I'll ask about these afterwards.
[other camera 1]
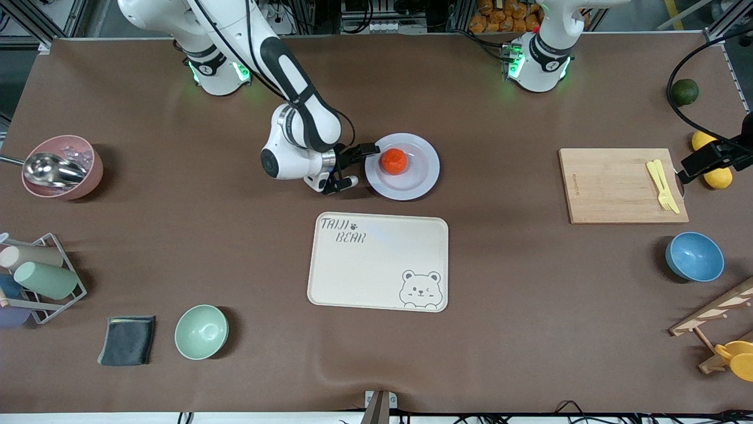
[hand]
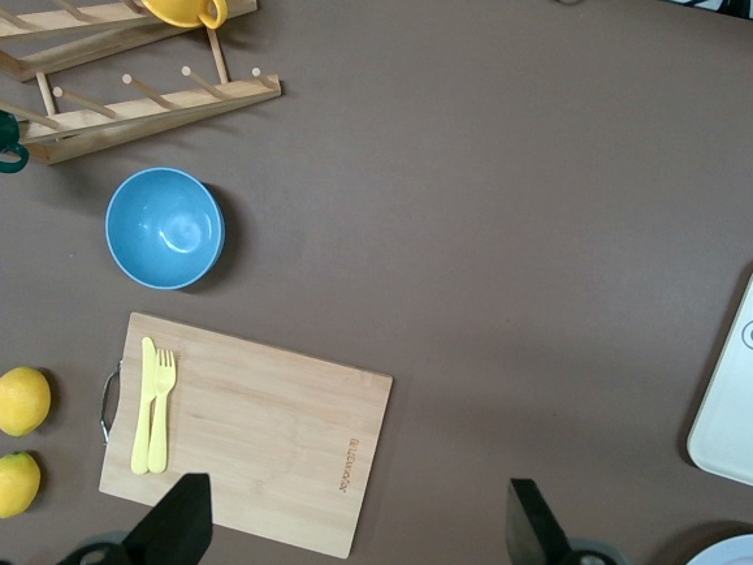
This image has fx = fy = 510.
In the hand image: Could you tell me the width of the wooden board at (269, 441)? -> Approx. 0.327 metres
